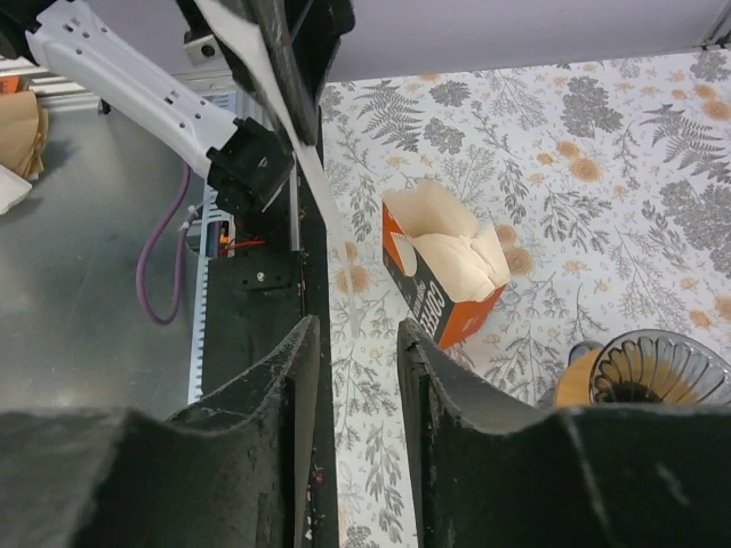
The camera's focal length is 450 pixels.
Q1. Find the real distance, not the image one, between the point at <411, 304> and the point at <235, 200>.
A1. ~8.7 inches.

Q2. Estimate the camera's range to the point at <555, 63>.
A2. ~27.9 inches.

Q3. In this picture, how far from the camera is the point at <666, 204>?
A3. ~22.6 inches.

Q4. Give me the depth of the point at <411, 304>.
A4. ~20.0 inches.

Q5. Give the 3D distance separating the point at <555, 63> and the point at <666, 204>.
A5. ~11.5 inches.

